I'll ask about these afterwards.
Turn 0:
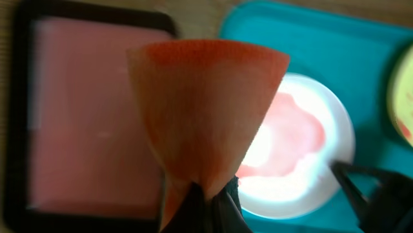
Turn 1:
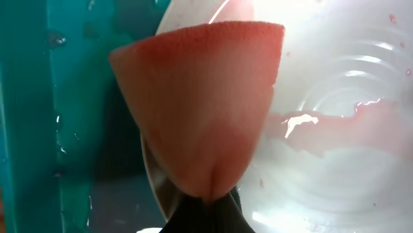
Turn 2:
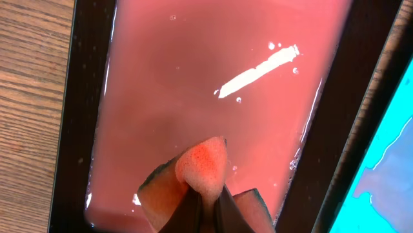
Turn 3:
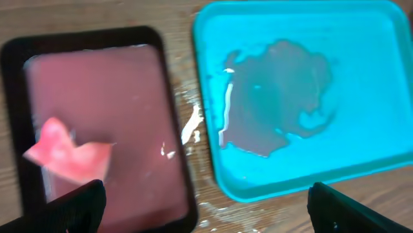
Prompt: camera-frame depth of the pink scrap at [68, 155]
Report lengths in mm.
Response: approx. 240 mm

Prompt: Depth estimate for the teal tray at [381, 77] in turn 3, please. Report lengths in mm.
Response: approx. 384 mm

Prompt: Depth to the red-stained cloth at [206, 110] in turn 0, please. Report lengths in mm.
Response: approx. 85 mm

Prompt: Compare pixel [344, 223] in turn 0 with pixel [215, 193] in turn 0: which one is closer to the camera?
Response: pixel [215, 193] in turn 0

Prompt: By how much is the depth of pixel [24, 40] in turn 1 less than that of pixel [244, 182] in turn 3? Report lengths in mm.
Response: 229 mm

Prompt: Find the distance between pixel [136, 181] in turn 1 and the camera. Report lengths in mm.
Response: approx. 108 mm

